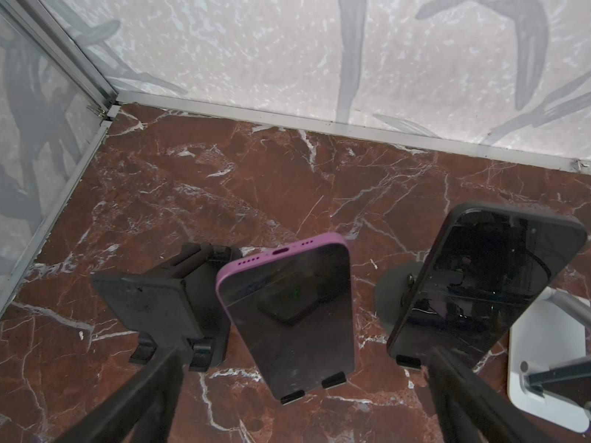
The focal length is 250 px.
What is the depth value of the surface at (498, 361)? -> 9.3 inches
Depth reading at the surface at (452, 308)? -> 6.7 inches
Which one is closer to the lens, the surface at (259, 90) or the surface at (292, 23), in this image? -> The surface at (292, 23)
How far is the surface at (198, 412) from where the picture was taken? -> 9.5 inches
How much distance separates the camera from the surface at (574, 311)? -> 8.0 inches
Determine the distance from the surface at (498, 361) to the surface at (452, 308). -> 5.2 inches
